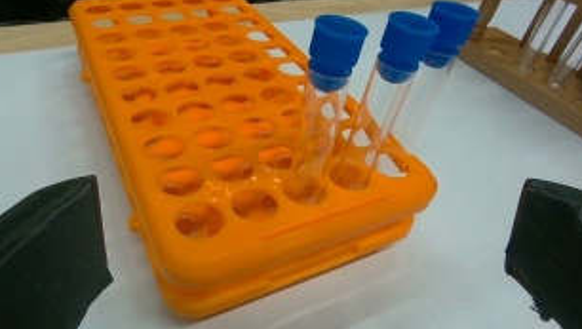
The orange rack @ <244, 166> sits 0.180 metres from the camera.
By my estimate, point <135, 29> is 0.259 metres from the camera.
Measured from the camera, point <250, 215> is 0.161 metres away.
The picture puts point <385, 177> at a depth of 0.182 metres.
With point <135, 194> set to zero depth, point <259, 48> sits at 0.099 metres.
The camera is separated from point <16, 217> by 0.067 metres.
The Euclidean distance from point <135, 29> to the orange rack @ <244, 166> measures 0.141 metres.
